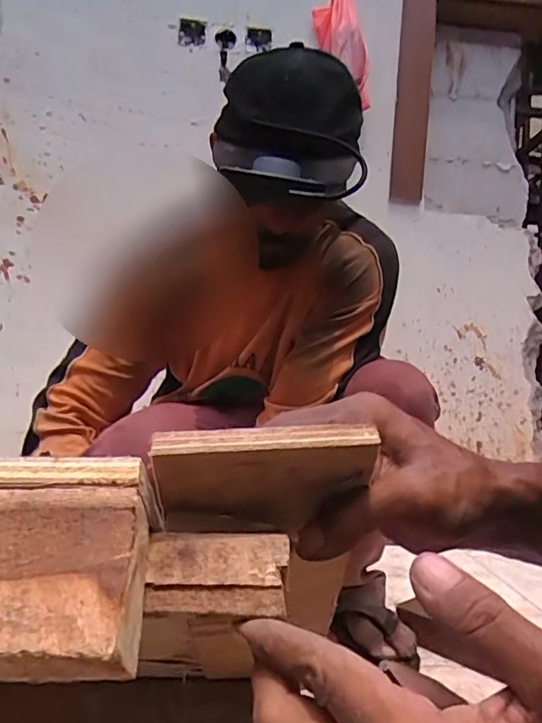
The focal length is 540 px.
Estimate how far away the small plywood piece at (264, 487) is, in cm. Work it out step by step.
Edges: (153, 481), (373, 472)
Real size ≈ 9.9 cm
Size in pixels = √((373 − 153)² + (481 − 472)²) = 220 px
Depth = focal length × real size ÷ size in pixels = 540 × 9.9 ÷ 220 = 24.3 cm
